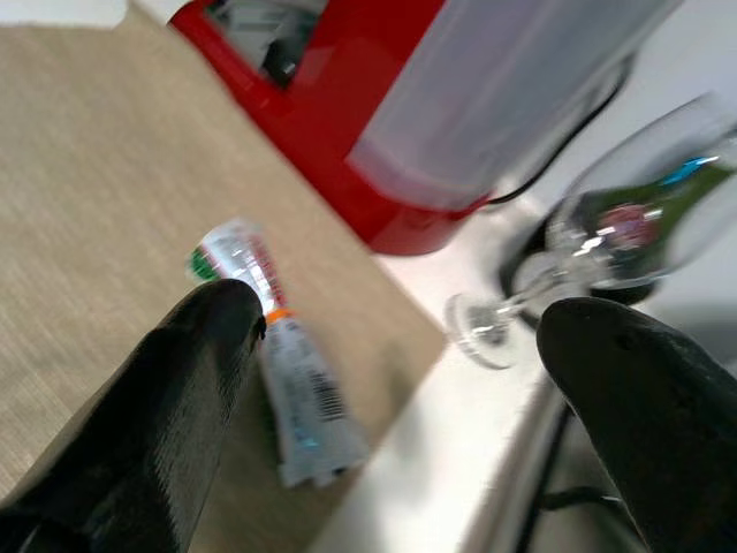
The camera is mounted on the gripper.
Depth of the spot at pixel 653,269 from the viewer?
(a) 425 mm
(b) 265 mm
(b)
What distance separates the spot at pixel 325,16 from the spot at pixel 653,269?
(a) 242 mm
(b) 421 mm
(a)
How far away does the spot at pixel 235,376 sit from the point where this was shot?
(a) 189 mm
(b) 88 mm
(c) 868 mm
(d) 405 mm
(b)
